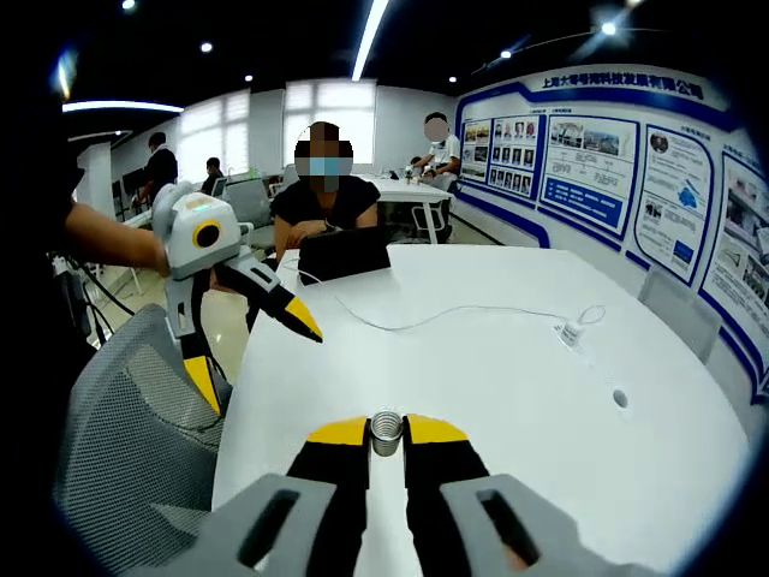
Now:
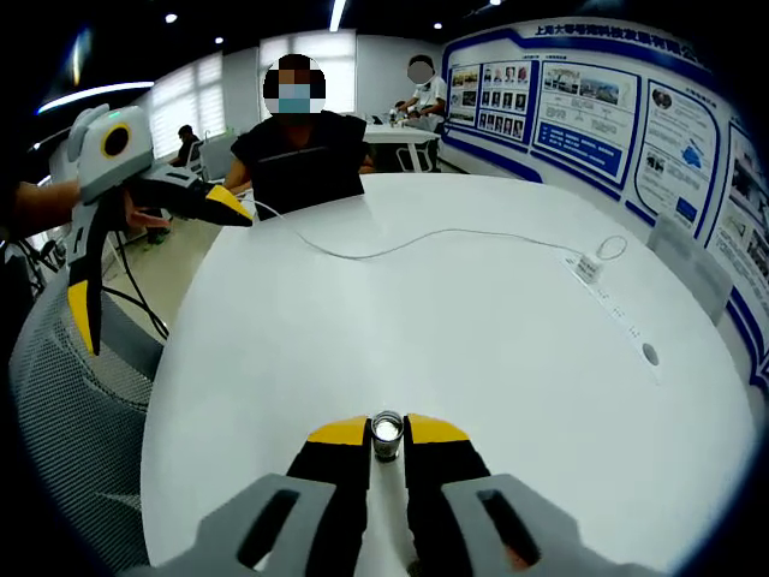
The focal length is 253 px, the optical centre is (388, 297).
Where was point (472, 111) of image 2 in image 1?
[483, 167]
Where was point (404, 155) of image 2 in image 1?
[419, 213]
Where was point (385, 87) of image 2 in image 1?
[402, 138]
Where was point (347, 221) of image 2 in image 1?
[380, 294]
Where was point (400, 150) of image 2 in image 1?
[415, 208]
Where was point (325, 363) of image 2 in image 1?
[373, 408]
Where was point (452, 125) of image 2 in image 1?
[464, 180]
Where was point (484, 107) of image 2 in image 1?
[495, 163]
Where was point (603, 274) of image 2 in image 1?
[584, 337]
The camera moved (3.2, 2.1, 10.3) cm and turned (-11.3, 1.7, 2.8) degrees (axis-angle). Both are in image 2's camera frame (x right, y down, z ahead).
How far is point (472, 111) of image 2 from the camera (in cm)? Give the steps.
Same point in image 1: (483, 167)
Lens distortion: too large to triangulate
Depth by eye ≈ 278.9 cm
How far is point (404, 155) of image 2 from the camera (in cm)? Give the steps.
Same point in image 1: (419, 213)
Lens distortion: too large to triangulate
Depth by eye ≈ 196.4 cm
